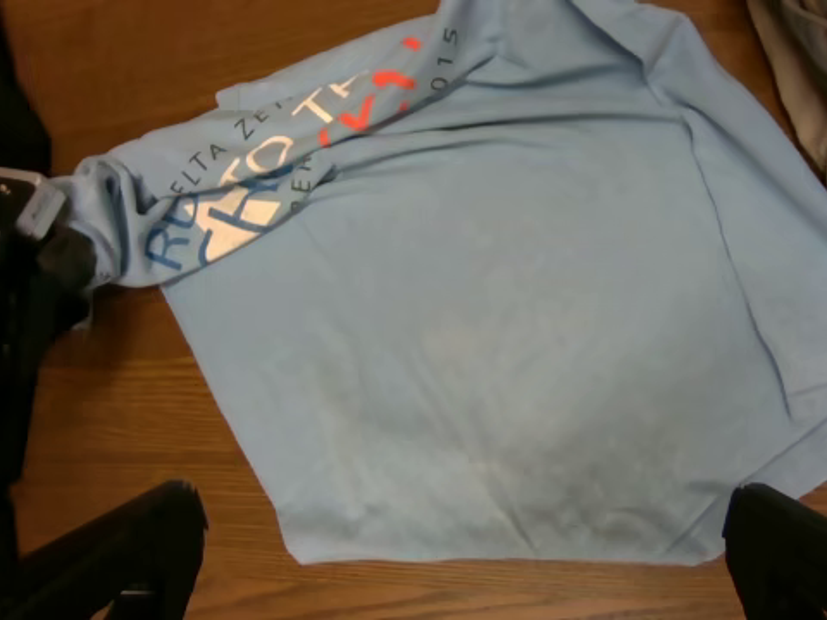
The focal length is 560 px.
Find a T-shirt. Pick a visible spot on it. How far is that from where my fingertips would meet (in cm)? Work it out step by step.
Where the fingertips would meet: pixel (462, 512), depth ≈ 9.5 cm
T-shirt: pixel (550, 321), depth ≈ 37.6 cm
Forward = object depth - fingertip depth = 37.6 - 9.5 = 28.1 cm
Right of the fingertips ≈ 5.8 cm
Down from the fingertips ≈ -2.6 cm
Total distance = √(forward² + right² + down²) = √(28.1² + 5.8² + (-2.6)²) = 28.8 cm
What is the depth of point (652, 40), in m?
0.351
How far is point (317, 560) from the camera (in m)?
0.392
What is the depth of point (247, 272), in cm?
43.7
